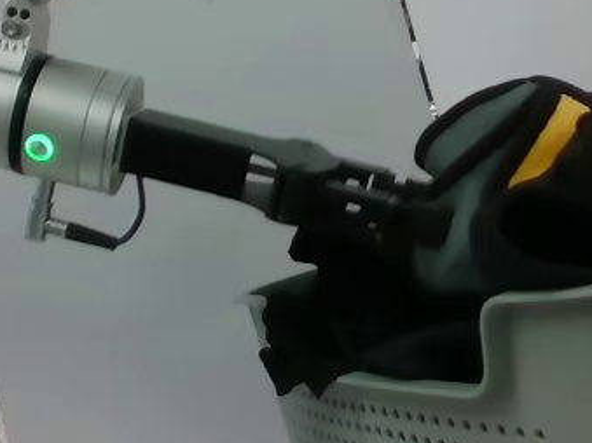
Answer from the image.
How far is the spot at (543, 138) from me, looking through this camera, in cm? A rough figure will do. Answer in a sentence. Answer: The spot at (543, 138) lies at roughly 45 cm from the camera.
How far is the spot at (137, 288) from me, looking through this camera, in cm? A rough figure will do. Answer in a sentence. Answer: The spot at (137, 288) lies at roughly 78 cm from the camera.
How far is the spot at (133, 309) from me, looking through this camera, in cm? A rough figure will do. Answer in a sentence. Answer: The spot at (133, 309) lies at roughly 78 cm from the camera.
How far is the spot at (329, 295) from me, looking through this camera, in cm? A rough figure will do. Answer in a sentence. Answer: The spot at (329, 295) lies at roughly 53 cm from the camera.
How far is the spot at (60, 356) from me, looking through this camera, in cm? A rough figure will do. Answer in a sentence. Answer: The spot at (60, 356) lies at roughly 76 cm from the camera.
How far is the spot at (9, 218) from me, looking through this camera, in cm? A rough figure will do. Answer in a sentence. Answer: The spot at (9, 218) lies at roughly 75 cm from the camera.
